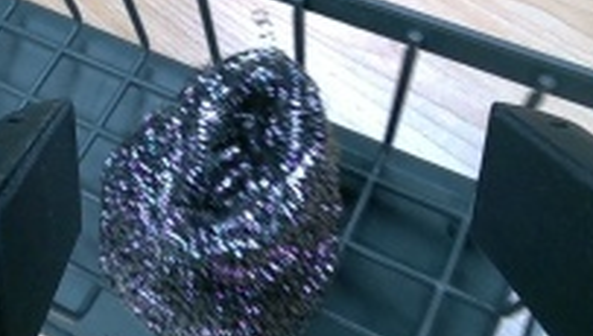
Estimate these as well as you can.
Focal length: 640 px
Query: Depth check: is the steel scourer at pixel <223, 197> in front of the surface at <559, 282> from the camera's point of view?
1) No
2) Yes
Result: 1) No
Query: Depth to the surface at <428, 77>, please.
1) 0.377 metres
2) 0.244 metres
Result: 2) 0.244 metres
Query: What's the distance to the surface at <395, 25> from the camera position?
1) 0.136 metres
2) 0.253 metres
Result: 1) 0.136 metres
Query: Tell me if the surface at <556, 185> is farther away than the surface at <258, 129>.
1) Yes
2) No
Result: 2) No
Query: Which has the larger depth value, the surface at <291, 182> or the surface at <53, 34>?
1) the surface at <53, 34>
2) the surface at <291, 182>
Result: 1) the surface at <53, 34>
